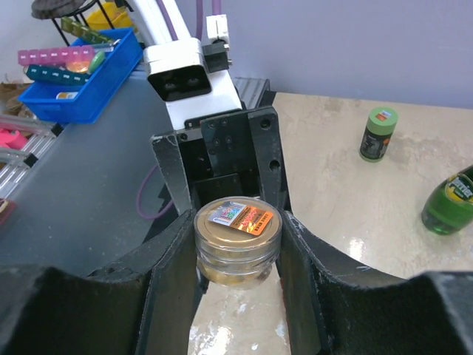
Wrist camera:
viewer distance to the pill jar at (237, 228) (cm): 12.3
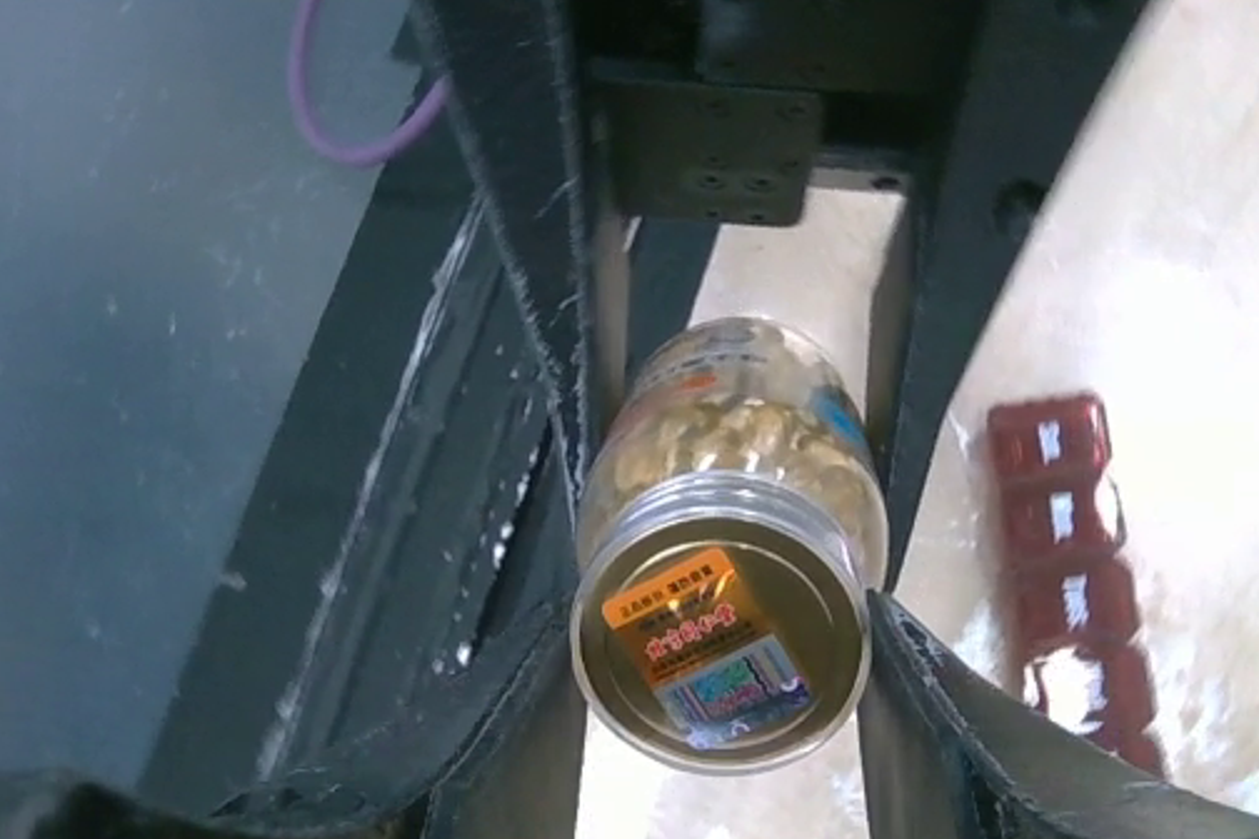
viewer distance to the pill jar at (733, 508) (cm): 12.7
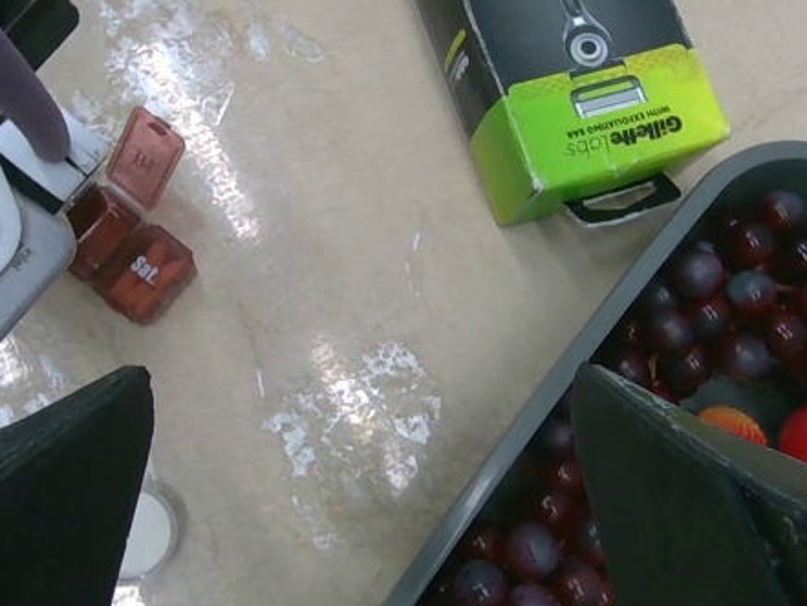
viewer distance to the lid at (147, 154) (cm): 30.4
